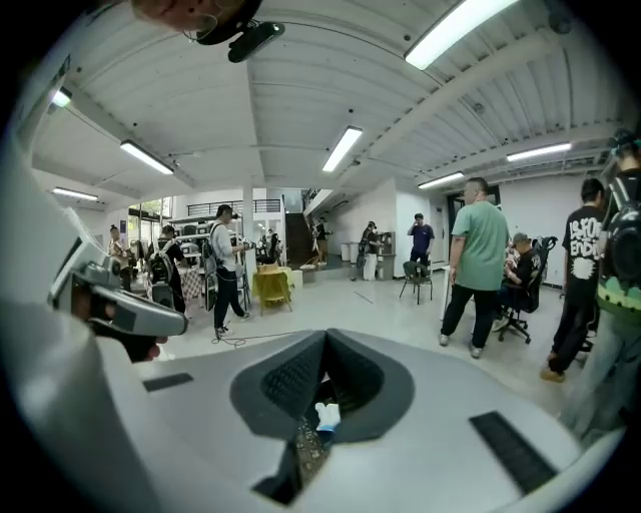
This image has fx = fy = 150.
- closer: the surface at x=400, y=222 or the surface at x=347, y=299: the surface at x=347, y=299
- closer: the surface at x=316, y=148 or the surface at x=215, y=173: the surface at x=316, y=148
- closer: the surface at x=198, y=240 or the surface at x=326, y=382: the surface at x=326, y=382
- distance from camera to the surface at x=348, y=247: 581 cm
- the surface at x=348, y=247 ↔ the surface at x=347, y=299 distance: 314 cm
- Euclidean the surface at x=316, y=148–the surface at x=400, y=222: 278 cm
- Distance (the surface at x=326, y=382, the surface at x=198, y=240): 411 cm
